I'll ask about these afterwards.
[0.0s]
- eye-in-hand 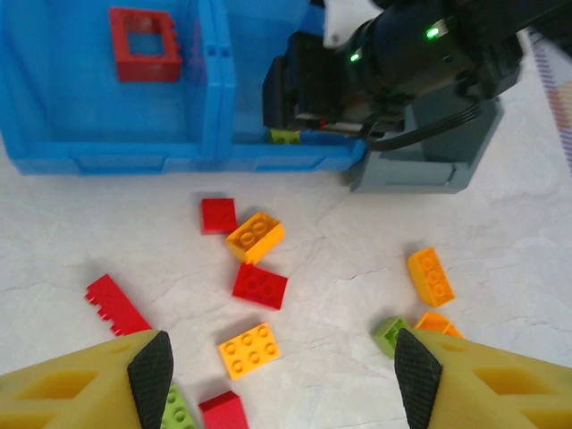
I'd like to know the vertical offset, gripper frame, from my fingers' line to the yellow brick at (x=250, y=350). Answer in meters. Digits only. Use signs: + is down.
+0.168
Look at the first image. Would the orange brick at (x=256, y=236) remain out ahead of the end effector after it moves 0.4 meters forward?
nope
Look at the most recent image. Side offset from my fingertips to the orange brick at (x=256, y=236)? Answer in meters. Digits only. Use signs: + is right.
-0.024
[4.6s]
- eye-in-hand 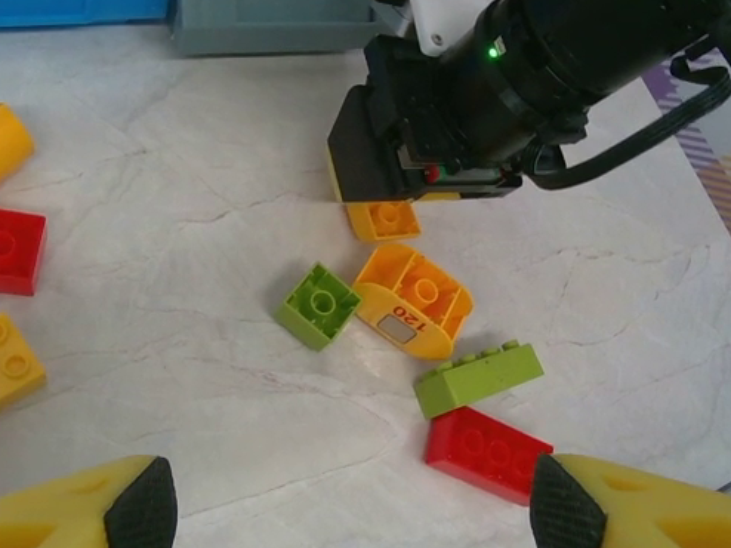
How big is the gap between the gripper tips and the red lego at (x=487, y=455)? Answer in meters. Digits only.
0.223
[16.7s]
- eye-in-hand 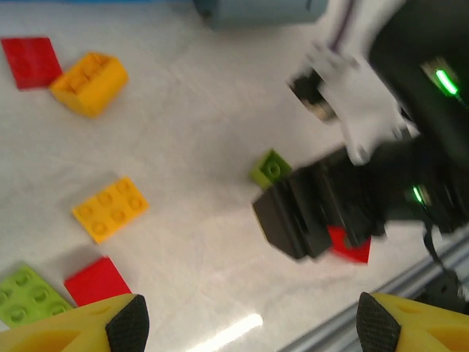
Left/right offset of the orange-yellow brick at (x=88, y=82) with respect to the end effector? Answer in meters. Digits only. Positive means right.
-0.123
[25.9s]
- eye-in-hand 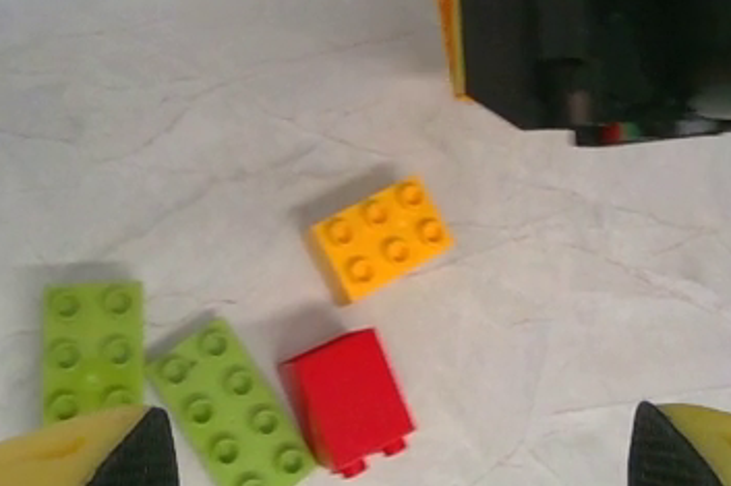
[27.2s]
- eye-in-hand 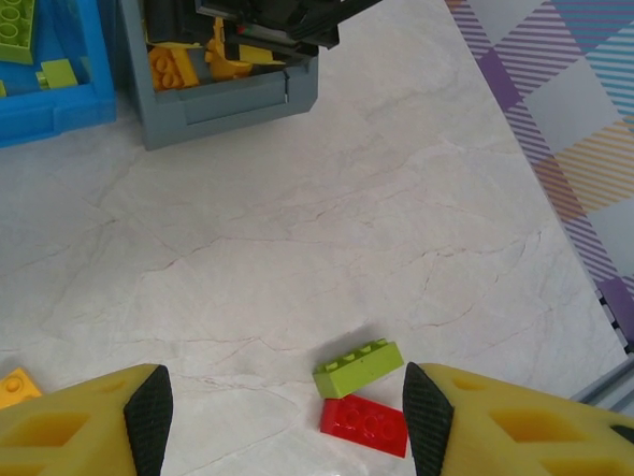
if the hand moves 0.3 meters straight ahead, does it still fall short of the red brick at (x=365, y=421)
nope
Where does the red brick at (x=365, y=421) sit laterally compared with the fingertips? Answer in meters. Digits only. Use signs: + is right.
+0.061
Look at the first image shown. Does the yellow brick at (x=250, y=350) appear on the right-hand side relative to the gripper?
nope
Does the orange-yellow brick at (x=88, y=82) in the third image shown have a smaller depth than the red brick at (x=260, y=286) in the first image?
yep
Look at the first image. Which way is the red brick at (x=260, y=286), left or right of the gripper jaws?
left
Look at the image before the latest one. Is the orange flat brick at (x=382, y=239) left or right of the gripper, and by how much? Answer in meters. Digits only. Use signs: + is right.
-0.006
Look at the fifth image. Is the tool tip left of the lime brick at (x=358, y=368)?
yep
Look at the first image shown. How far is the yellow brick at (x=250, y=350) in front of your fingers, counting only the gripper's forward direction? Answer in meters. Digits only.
0.155
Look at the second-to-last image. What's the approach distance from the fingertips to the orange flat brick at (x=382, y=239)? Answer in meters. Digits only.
0.191
